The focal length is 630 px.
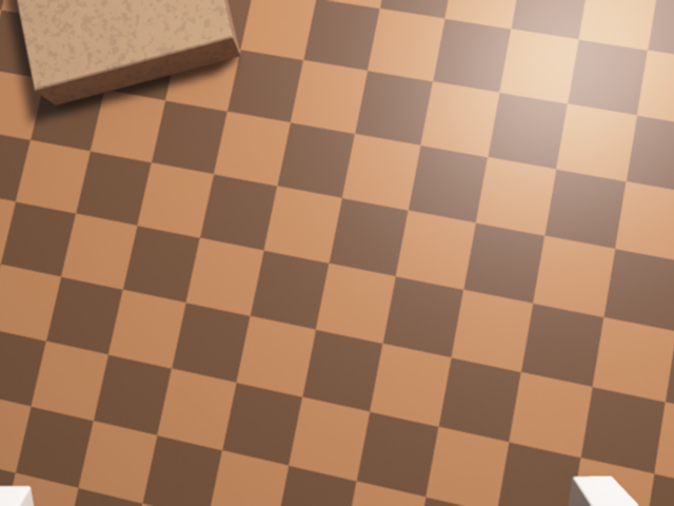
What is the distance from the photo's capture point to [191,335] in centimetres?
36.5

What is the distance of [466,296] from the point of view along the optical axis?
36.3 centimetres

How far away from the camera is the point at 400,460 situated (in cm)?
35.6

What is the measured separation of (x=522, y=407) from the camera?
357mm

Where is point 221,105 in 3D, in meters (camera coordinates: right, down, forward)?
(-0.070, -0.089, 0.378)

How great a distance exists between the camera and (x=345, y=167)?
37.2 cm

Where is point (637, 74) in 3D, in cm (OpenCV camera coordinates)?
(17.2, -10.3, 37.3)

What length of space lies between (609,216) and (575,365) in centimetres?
8.6

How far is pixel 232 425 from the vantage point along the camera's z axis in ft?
1.180

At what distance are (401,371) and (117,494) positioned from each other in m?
0.178

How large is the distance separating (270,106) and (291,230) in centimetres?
7.6

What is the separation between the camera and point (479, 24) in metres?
0.378

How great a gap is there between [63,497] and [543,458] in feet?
0.897

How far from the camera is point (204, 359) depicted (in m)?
0.364

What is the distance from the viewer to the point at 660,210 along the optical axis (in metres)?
0.365

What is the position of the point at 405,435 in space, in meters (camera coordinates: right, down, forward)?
(0.038, 0.102, 0.357)

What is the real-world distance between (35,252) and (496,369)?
10.99 inches
